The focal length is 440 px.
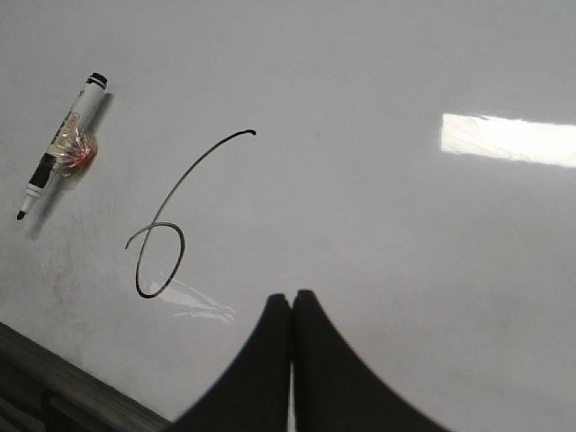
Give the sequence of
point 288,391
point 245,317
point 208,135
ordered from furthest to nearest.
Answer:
1. point 208,135
2. point 245,317
3. point 288,391

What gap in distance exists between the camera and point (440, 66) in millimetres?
282

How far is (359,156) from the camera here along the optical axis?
28.5 centimetres

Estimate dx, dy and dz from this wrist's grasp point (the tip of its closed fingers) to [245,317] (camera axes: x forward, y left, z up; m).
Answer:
(0.162, 0.030, -0.038)

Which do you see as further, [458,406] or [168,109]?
[168,109]

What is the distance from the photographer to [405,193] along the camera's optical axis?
0.264 m

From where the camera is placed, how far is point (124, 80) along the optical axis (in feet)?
1.352

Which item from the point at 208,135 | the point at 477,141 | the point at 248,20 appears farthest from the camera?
the point at 248,20

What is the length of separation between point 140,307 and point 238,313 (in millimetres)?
80

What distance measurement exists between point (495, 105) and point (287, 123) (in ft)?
0.442

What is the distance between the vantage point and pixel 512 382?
8.41 inches

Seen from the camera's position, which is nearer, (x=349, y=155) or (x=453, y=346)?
(x=453, y=346)

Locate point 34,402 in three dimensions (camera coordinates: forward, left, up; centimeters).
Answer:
(34.7, 20.1, -15.3)

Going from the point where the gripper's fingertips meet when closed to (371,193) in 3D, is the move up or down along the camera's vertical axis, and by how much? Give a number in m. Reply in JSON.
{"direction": "up", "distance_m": 0.040}

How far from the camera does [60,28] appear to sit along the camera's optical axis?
491 millimetres

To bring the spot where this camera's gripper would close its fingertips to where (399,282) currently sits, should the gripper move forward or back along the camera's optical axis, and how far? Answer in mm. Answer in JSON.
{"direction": "forward", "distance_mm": 131}

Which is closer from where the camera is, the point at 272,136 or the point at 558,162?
the point at 558,162

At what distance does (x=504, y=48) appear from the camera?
0.883 ft

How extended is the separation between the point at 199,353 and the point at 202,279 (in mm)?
48

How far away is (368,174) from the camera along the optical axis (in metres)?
0.278

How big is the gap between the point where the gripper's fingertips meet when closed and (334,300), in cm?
14.7

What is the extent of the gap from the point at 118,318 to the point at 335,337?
272 mm

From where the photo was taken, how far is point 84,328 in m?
0.329

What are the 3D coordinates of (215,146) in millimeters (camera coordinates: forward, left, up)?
(338, 58, 46)

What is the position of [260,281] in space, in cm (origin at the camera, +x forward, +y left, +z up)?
(28.4, 2.0, -4.8)

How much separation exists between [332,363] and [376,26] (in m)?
0.286
